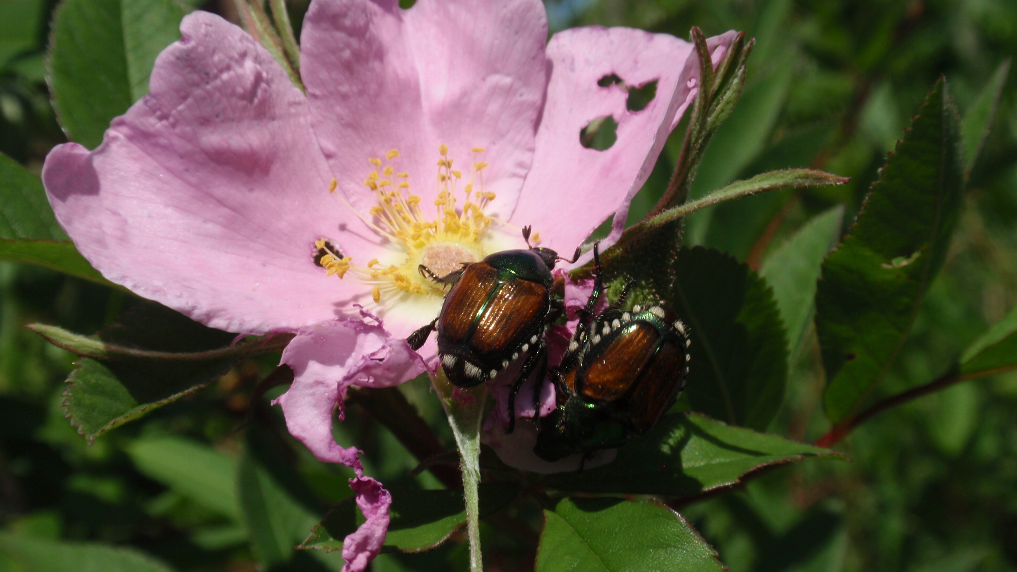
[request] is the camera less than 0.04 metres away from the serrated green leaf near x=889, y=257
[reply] no
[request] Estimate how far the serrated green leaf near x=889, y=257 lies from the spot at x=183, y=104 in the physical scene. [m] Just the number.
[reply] 0.052
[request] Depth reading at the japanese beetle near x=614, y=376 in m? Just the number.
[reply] 0.076
